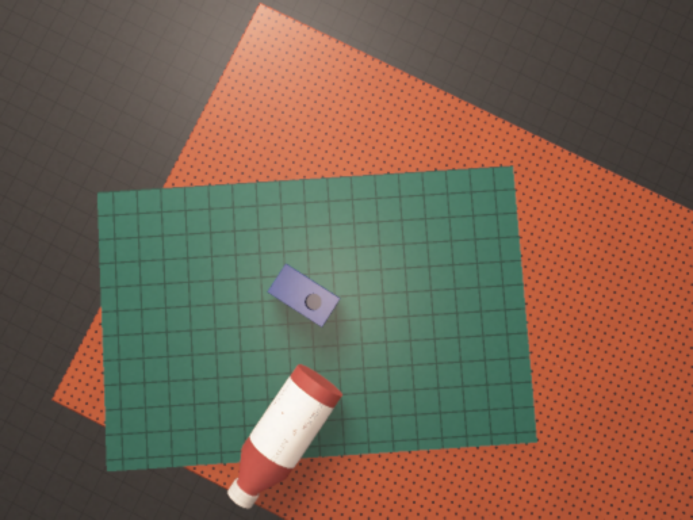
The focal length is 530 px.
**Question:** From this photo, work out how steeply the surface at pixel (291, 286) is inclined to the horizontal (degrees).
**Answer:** 0

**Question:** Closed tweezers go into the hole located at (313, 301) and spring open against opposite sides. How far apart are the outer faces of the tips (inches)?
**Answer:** 0.7

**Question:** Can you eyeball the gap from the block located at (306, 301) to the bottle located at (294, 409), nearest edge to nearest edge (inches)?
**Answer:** 1.8

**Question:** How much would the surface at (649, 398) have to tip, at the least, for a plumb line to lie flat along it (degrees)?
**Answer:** 90

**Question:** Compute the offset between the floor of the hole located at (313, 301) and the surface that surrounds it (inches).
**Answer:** 1.0

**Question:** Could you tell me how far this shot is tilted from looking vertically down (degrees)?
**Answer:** 4

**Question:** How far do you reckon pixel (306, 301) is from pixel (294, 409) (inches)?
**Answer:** 4.7

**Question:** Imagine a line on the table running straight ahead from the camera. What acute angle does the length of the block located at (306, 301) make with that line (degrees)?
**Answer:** 58

